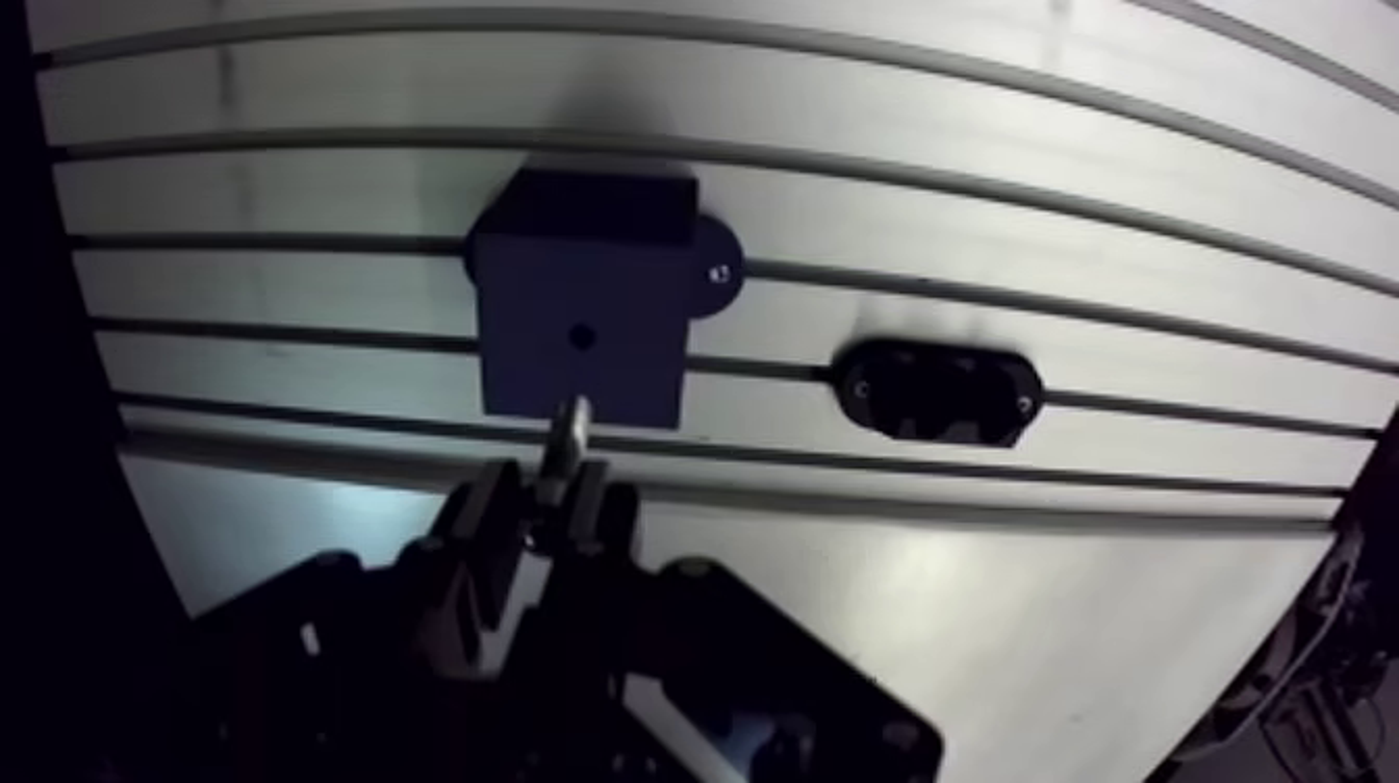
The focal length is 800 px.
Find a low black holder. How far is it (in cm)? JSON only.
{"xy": [604, 265], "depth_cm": 26.1}
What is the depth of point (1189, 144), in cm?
29.1
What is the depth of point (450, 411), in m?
0.382
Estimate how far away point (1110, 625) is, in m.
0.461
